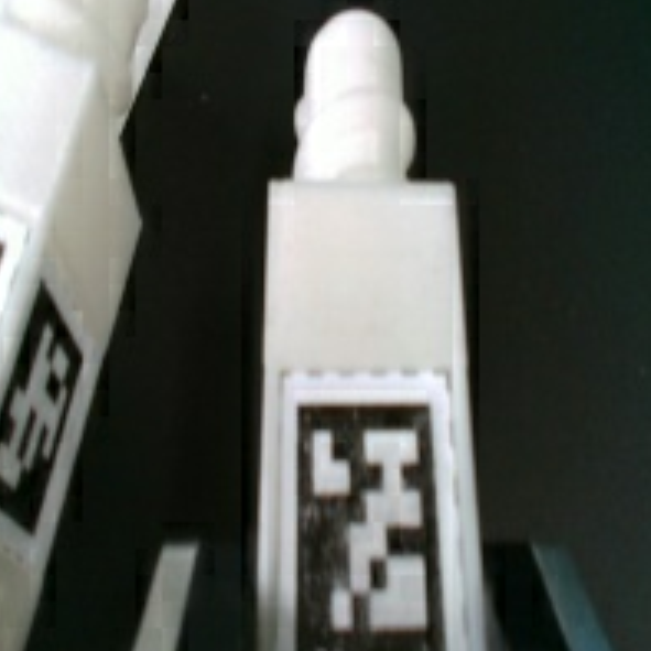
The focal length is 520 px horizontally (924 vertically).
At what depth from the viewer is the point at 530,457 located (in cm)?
10.8

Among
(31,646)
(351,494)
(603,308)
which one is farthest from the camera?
(603,308)

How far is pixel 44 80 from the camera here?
85 mm

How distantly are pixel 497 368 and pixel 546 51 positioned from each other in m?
0.055

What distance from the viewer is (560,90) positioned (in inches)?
5.20

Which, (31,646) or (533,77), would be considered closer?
(31,646)

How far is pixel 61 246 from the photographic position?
84 millimetres

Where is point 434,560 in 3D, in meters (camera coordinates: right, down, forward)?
(0.014, 0.017, 0.069)

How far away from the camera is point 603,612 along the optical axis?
0.102m

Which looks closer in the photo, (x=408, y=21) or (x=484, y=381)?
(x=484, y=381)

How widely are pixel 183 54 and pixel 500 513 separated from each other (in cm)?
9.3

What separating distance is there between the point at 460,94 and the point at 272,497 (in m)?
0.085

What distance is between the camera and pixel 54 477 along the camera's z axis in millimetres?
93

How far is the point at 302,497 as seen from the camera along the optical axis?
70 mm

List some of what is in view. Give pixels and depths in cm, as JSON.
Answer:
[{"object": "white leg", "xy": [365, 338], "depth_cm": 7.4}]

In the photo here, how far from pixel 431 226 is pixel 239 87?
0.064 meters

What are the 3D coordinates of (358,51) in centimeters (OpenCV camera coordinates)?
(0.6, -2.6, 8.8)

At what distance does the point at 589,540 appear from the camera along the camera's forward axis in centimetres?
10.5
